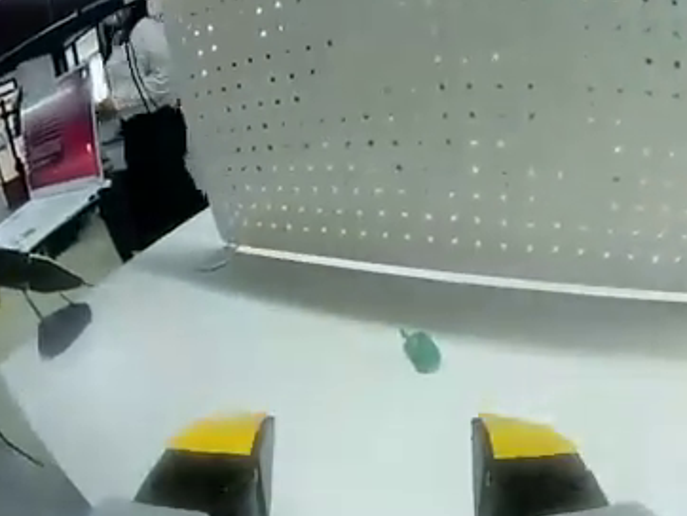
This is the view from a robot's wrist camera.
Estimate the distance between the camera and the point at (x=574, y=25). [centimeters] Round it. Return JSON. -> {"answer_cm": 23}
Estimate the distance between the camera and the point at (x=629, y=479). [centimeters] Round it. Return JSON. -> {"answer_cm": 18}
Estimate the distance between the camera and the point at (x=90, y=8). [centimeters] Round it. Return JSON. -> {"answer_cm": 48}
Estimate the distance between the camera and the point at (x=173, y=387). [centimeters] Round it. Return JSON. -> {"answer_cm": 35}
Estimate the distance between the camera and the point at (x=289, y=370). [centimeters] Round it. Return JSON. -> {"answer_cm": 35}
